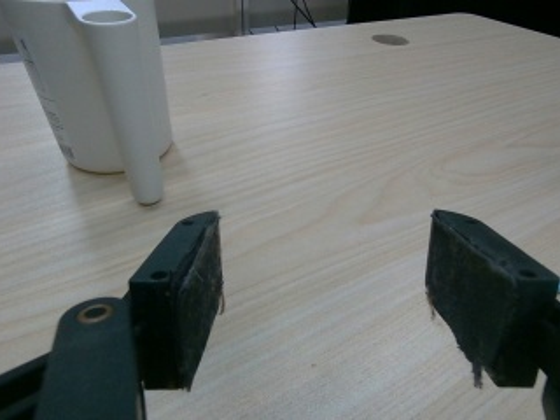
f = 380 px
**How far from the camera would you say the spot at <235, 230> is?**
approx. 202 mm

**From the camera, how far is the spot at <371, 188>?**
approx. 233 mm

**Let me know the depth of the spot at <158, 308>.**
approx. 70 mm

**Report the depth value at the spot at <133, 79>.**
approx. 167 mm

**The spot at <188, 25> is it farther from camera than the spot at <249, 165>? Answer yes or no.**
yes

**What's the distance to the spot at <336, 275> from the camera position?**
approx. 179 mm

